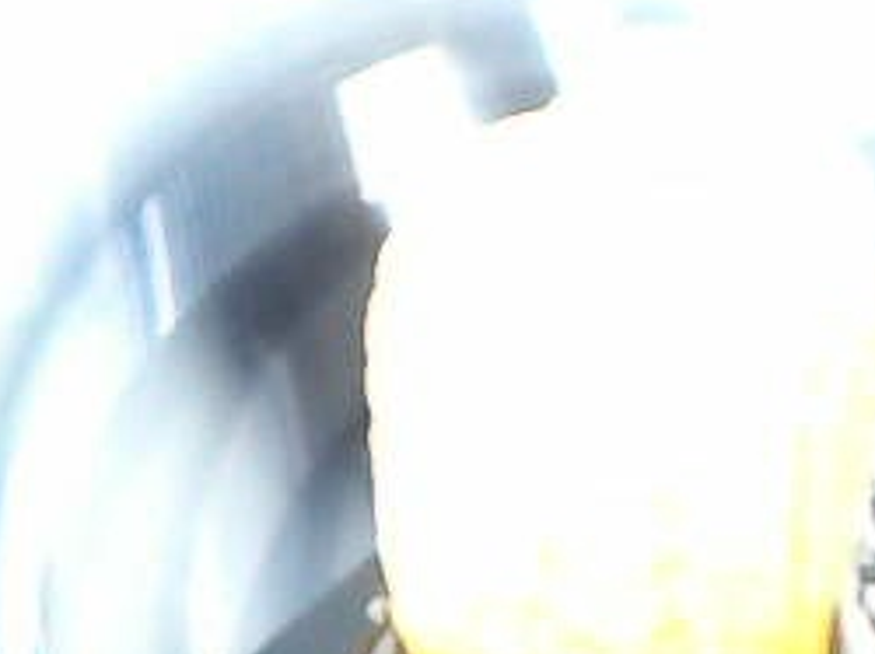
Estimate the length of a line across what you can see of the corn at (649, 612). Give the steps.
Real size ~ 3.0 cm
Edge pixels: (393, 612), (834, 612)
Size in the image = 834 - 393 = 441 px
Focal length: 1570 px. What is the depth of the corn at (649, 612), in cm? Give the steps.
Depth = focal length * real size / size in the image = 1570 * 3.0 / 441 = 10.7 cm
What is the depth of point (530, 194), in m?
0.11
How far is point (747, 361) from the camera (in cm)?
10.1
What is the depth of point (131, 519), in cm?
31.3
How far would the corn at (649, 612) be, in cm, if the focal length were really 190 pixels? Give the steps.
Depth = focal length * real size / size in the image = 190 * 3.0 / 441 = 1.3 cm
